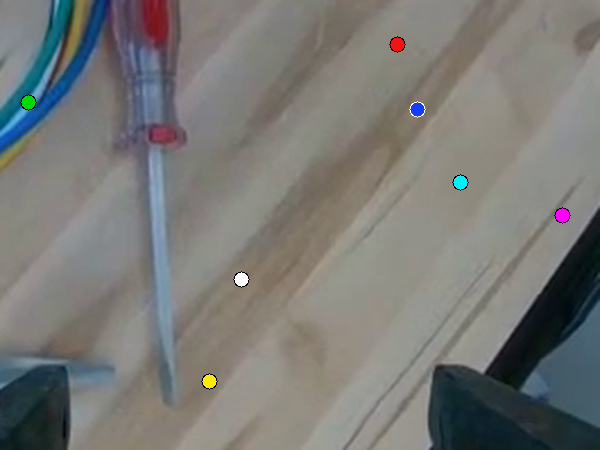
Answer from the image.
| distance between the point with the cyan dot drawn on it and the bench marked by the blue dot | 3.8 centimetres |
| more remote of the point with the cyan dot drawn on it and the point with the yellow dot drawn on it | The point with the cyan dot drawn on it |
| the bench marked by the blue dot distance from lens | 33.4 centimetres |
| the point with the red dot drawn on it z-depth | 33.0 centimetres |
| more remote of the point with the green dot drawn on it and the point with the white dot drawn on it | The point with the white dot drawn on it |
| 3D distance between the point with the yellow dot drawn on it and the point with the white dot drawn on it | 4.3 centimetres |
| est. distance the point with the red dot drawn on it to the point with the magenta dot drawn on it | 11.6 centimetres |
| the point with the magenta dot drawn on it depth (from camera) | 36.6 centimetres |
